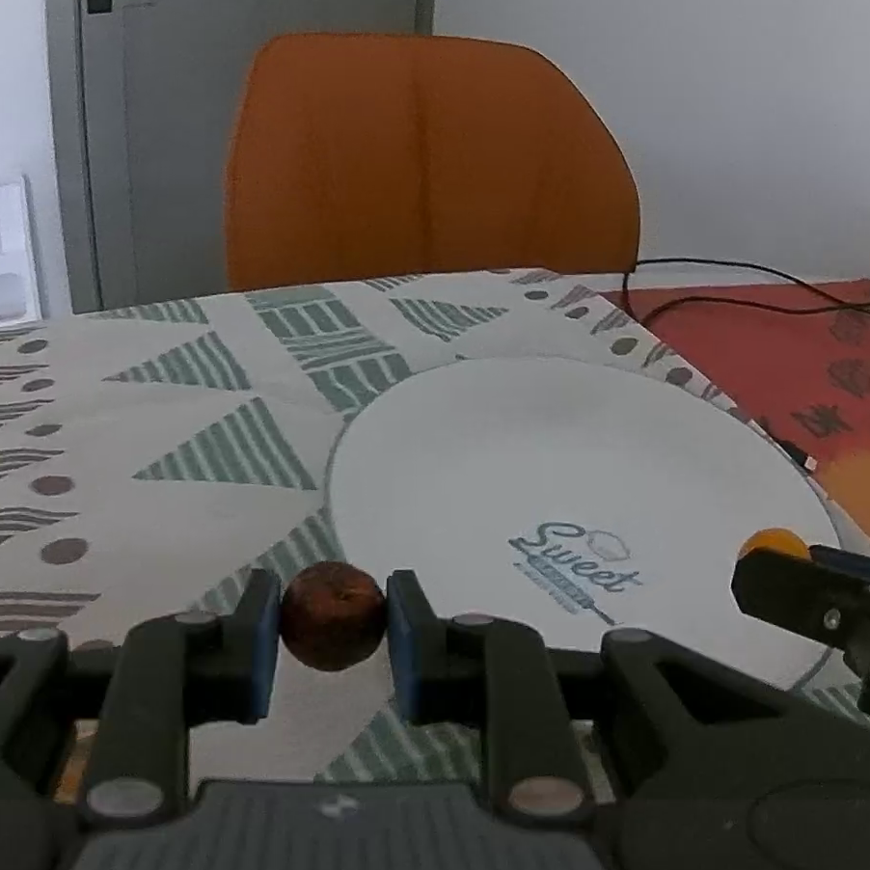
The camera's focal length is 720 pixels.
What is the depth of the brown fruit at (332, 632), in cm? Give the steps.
True size ≈ 2.3 cm
Endpoints: (332, 561), (332, 672)
Size in the image = 672 - 561 = 111 px
Distance = focal length * true size / size in the image = 720 * 2.3 / 111 = 14.9 cm
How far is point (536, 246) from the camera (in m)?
0.765
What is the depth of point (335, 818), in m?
0.057
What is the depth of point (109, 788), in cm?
6.1
